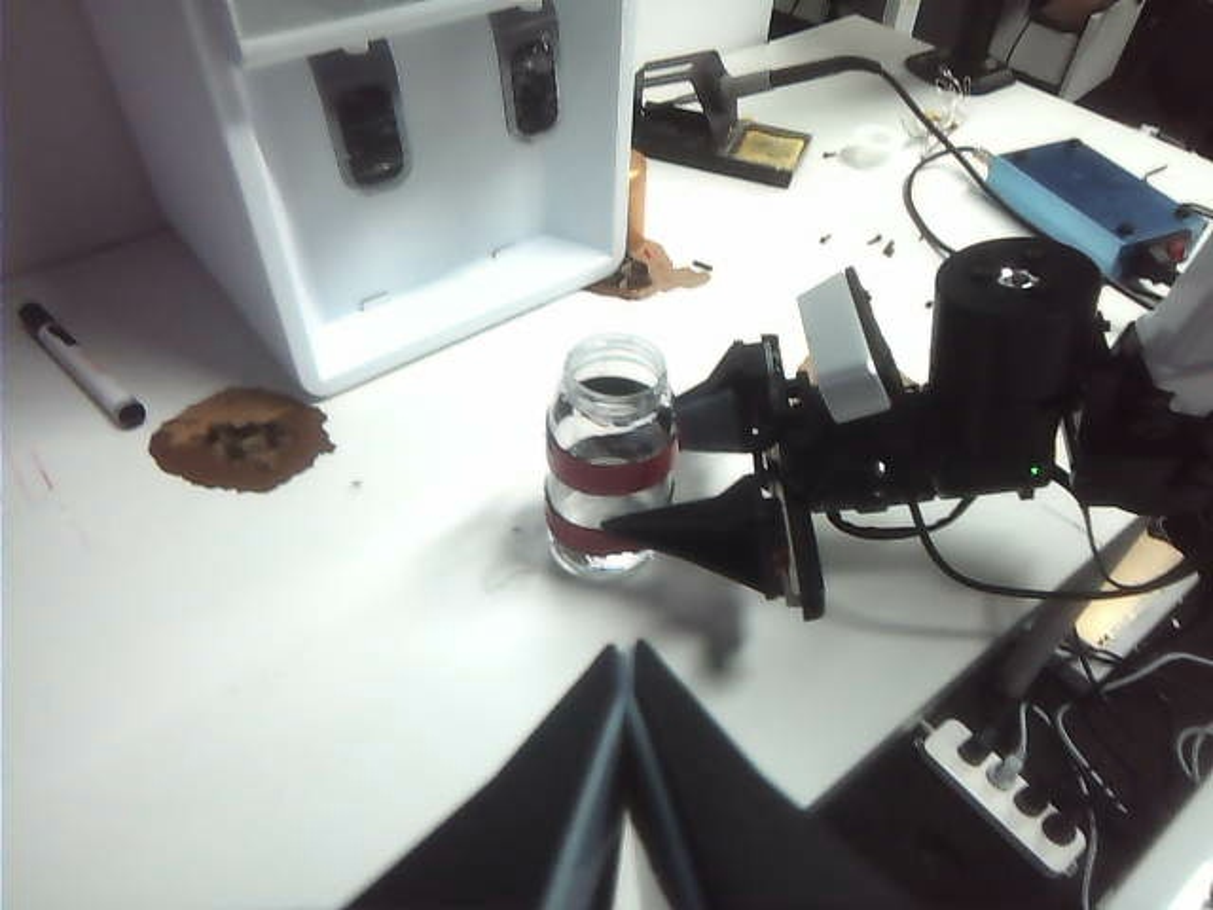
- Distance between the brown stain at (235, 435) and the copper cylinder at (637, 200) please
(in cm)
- 33.0 cm.
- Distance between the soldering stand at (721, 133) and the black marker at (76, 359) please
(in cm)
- 53.2 cm.
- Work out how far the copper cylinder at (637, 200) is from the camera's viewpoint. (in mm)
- 649 mm.
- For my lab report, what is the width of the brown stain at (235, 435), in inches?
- 4.2 in.
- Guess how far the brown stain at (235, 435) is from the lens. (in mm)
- 524 mm.
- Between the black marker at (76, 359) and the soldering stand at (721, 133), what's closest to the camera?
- The black marker.
